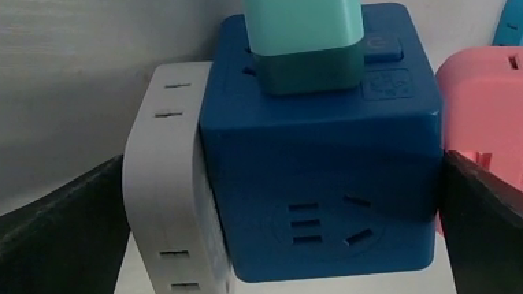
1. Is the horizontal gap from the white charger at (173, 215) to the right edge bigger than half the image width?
yes
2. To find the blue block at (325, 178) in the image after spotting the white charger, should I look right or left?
right
